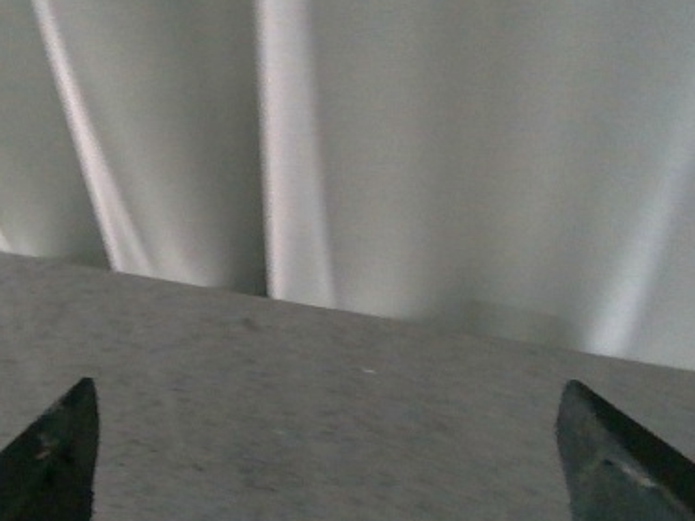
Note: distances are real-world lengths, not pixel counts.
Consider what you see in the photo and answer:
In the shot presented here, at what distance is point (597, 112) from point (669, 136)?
0.153ft

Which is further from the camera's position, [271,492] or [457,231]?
[457,231]

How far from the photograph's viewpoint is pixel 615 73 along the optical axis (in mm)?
374

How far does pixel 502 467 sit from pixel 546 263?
131 millimetres

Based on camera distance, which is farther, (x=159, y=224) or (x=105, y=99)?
(x=159, y=224)

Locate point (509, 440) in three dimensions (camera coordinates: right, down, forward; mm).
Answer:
(85, 96, 415)

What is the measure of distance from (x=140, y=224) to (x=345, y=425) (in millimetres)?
187

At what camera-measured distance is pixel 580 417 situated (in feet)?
0.321

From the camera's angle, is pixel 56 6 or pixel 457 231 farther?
pixel 457 231

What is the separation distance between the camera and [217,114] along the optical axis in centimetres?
43.7

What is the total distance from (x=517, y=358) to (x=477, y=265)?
61 mm

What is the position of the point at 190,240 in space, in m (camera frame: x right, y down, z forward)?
(-0.105, -0.013, 0.490)

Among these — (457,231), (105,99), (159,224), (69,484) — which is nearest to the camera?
(69,484)

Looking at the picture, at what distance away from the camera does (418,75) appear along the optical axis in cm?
36.6

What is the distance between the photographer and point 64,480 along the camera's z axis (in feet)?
0.262

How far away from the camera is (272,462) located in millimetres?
408

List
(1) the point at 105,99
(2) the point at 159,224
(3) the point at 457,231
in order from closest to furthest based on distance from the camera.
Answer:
(1) the point at 105,99, (3) the point at 457,231, (2) the point at 159,224

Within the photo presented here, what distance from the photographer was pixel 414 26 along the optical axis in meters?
0.346

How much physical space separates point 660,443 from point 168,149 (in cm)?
38.7

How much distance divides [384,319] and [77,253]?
0.780 ft

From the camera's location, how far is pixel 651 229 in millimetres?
389

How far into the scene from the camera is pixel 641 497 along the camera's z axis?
85 mm

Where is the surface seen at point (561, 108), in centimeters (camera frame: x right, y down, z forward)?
(11.0, -7.9, 39.8)
